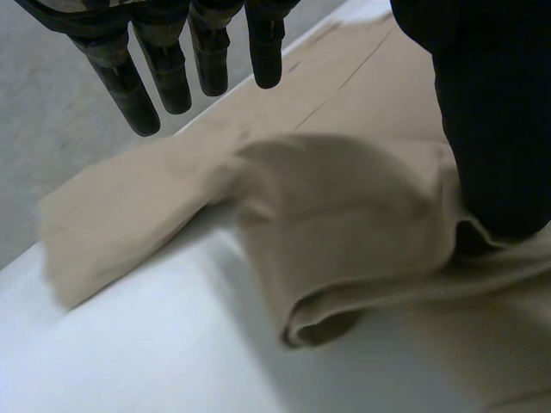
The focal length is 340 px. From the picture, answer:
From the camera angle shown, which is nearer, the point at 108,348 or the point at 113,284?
the point at 108,348

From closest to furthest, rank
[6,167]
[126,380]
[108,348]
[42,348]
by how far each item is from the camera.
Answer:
1. [126,380]
2. [108,348]
3. [42,348]
4. [6,167]

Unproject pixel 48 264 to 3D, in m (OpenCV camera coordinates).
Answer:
(-0.200, 0.049, 0.294)

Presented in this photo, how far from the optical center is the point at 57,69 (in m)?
0.552

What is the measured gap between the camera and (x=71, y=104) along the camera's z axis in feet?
1.880

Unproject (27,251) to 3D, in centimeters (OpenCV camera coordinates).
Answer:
(-43.1, 7.3, 57.9)

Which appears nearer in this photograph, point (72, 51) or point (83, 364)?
point (83, 364)

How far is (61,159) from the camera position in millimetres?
588

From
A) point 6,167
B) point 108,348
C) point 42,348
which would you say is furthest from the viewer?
point 6,167

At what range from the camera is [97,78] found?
582 millimetres

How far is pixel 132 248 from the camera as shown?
0.883 feet

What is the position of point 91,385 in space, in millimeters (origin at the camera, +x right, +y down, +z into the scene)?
(-109, 104, 199)

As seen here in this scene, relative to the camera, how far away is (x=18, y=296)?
1.321 ft

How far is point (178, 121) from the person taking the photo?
2.177ft

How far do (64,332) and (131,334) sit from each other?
90 mm

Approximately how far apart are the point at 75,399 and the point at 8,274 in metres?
0.451

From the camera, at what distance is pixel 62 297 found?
286 mm

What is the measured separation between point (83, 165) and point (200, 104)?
0.245 meters

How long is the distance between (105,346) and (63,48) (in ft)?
1.762

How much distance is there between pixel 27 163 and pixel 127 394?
21.42 inches

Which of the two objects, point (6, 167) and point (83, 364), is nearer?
point (83, 364)

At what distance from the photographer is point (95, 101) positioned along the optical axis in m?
0.589

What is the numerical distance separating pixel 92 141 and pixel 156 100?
0.137m
